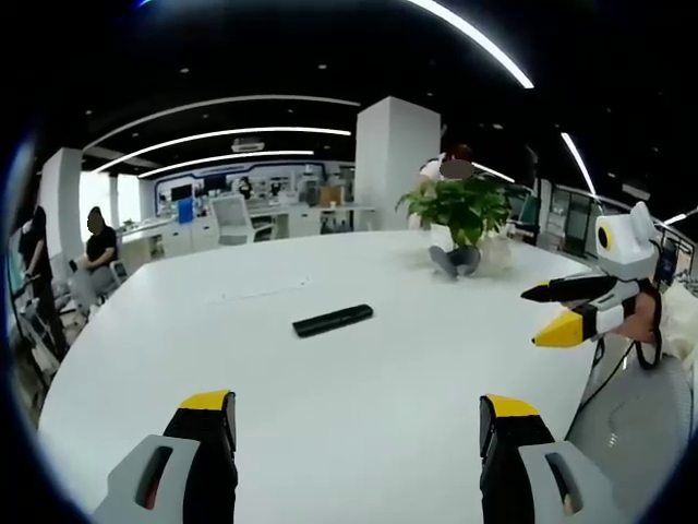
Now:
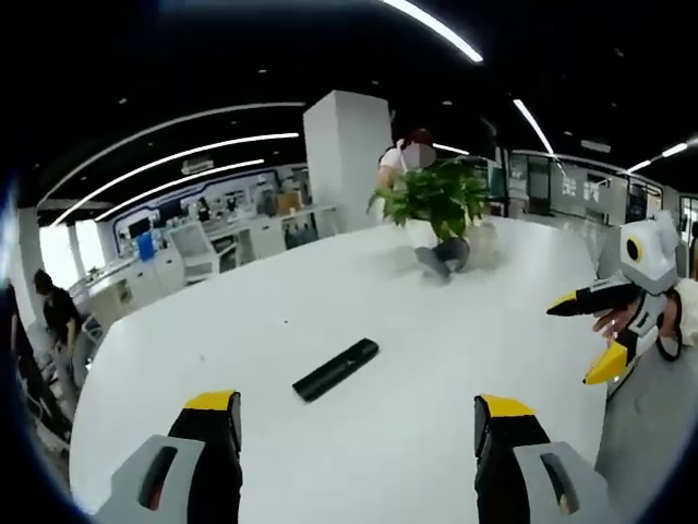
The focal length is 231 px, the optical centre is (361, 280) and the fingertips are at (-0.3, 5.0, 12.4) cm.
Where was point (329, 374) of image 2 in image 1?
[326, 322]
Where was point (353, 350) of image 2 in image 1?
[352, 309]
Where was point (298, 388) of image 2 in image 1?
[296, 326]
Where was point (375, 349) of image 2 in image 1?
[370, 313]
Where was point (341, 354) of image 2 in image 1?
[341, 310]
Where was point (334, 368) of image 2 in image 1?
[331, 318]
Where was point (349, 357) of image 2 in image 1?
[346, 313]
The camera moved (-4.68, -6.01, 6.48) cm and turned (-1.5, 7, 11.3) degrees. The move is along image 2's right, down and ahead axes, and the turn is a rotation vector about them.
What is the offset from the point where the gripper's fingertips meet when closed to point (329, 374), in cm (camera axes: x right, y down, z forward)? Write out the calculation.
In image 1: (326, 322)
Lens distortion: too large to triangulate
Depth by eye ≈ 31.9 cm
Right of the camera ≈ -4.6 cm
Down from the camera ≈ 14.0 cm
Offset = (right, down, depth) − fingertips = (-4.6, 14.0, 31.9) − (-0.3, 5.0, 12.4) = (-4.3, 9.0, 19.5) cm
Would the fingertips close on that exact spot? no
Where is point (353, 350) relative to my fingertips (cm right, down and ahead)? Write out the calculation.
In image 1: (352, 309)
Lens distortion: small
Corrected for the turn = (352, 309) rotated by (1.5, -7, -11.3) degrees = (329, 307)
Disparity in y = 307 − 350 = -43 px
Pixels from centre = 307 − 280 = 27 px
Depth = (focal length × move down − pixels from centre × move ahead) / disparity = (231 × (-6.01) − 27 × 6.48) / (-43) = (-1388.31 − 174.96) / (-43) = -1563.27 / (-43) = 36.4 cm
Right of the camera ≈ -1.2 cm
Down from the camera ≈ 11.5 cm
Offset = (right, down, depth) − fingertips = (-1.2, 11.5, 36.4) − (-0.3, 5.0, 12.4) = (-0.9, 6.5, 24.0) cm
Would the fingertips close on that exact spot? no
